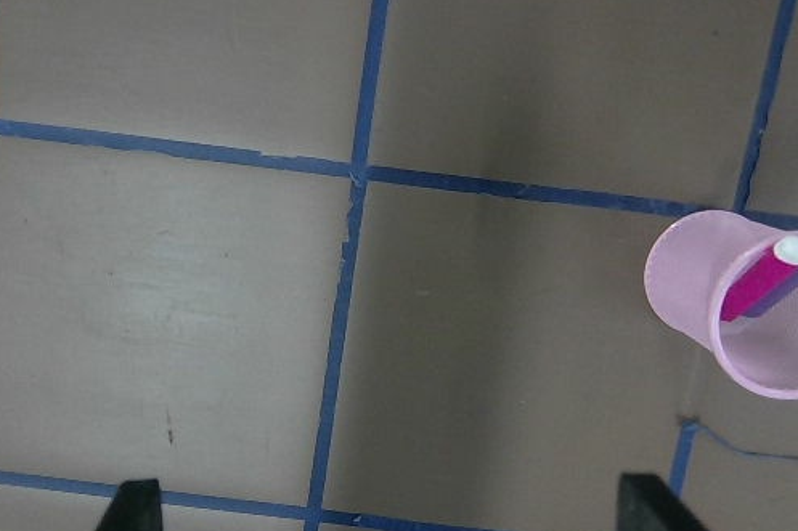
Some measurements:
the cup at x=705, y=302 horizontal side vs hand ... right
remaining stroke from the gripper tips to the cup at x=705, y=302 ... 23 centimeters
